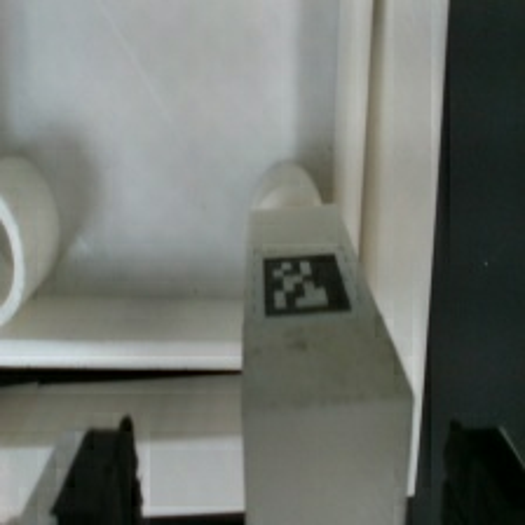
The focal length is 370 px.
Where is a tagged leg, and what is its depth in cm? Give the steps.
Pixel: (317, 352)
Edges: (244, 344), (392, 344)
Size in pixels = 392 - 244 = 148 px
Real size ≈ 3.1 cm
Distance = focal length * real size / size in pixels = 370 * 3.1 / 148 = 7.8 cm
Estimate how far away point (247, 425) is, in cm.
6.6
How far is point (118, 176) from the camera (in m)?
0.160
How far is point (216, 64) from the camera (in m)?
0.152
